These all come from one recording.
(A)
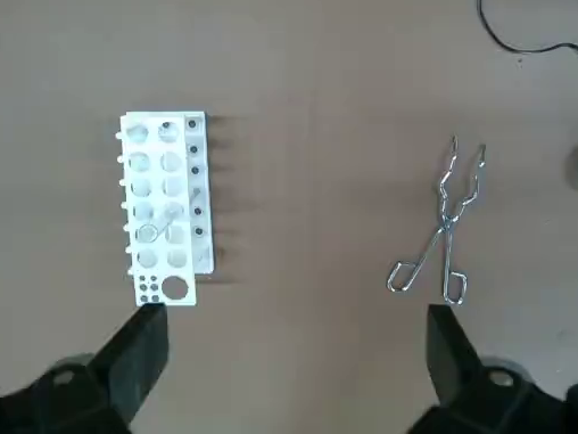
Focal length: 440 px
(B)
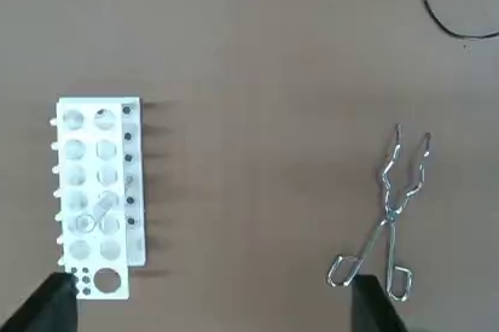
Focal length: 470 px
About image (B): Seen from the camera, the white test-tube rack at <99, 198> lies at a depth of 507 mm.
